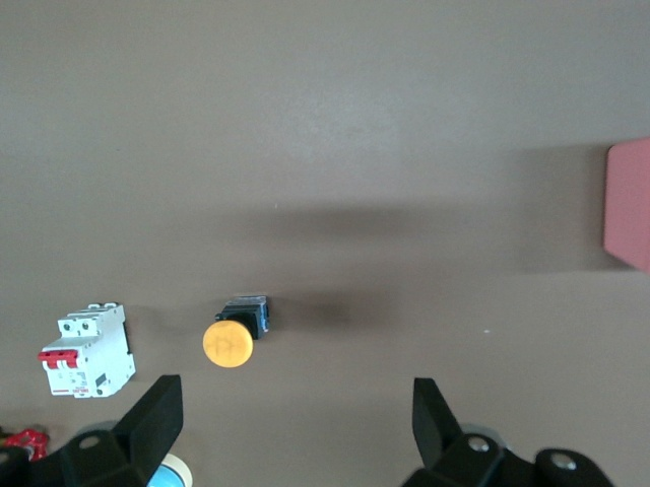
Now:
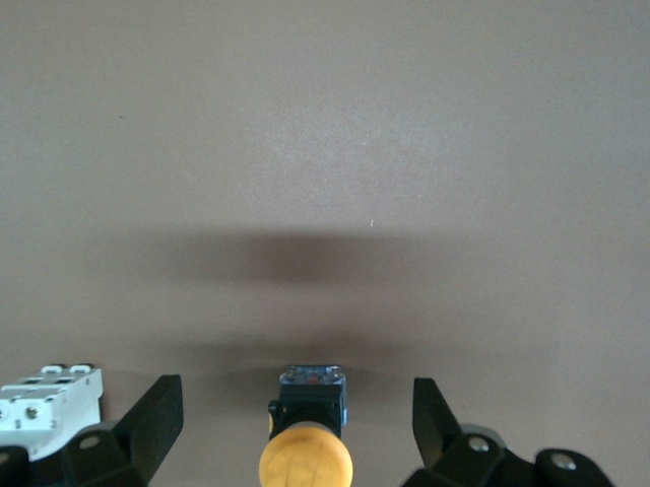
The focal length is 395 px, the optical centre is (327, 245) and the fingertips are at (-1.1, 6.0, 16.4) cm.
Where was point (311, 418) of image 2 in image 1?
[234, 319]
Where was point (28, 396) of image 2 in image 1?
[82, 317]
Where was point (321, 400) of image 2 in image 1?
[245, 312]
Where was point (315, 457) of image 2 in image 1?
[230, 333]
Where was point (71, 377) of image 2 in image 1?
[105, 309]
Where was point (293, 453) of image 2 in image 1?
[218, 332]
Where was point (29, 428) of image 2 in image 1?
[85, 335]
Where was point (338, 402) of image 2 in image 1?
[255, 313]
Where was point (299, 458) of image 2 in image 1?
[221, 335]
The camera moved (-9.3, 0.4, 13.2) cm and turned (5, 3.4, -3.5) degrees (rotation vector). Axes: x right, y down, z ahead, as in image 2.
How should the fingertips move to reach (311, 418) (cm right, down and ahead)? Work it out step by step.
Same point in image 1: (234, 319)
Lens distortion: small
Without the rotation = (234, 319) rotated by (-5, -3.4, 3.5) degrees = (201, 350)
Parallax in x = 201 − 311 = -110 px
Pixels from centre = 201 − 327 = -126 px
Depth = (focal length × move right − pixels from centre × move ahead) ÷ parallax = (395 × (-9.3) − (-126) × 13.2) ÷ (-110) = (-3673.5 − (-1663.2)) ÷ (-110) = -2010.3 ÷ (-110) = 18.3 cm
Right of the camera = (x − centre x) × depth ÷ focal length = (311 − 327) × 18.3 ÷ 395 = -0.7 cm
Down from the camera = (y − centre y) × depth ÷ focal length = (418 − 245) × 18.3 ÷ 395 = 8.0 cm
Offset = (right, down, depth) − fingertips = (-0.7, 8.0, 18.3) − (-1.1, 6.0, 16.4) = (0.4, 2.0, 1.9) cm
Is that point where the fingertips would close? no
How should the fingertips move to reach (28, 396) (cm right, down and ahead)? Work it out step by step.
Same point in image 1: (82, 317)
Lens distortion: small
Without the rotation = (82, 317) rotated by (-5, -3.4, 3.5) degrees = (38, 340)
Parallax in y = 340 − 396 = -56 px
Pixels from centre = 340 − 245 = 95 px
Depth = (focal length × move down − pixels from centre × move ahead) ÷ parallax = (395 × 0.4 − 95 × 13.2) ÷ (-56) = (158 − 1254) ÷ (-56) = -1096 ÷ (-56) = 19.6 cm
Right of the camera ≈ -15.1 cm
Down from the camera ≈ 7.6 cm
Offset = (right, down, depth) − fingertips = (-15.1, 7.6, 19.6) − (-1.1, 6.0, 16.4) = (-14.0, 1.6, 3.2) cm
Is that point where the fingertips would close? no
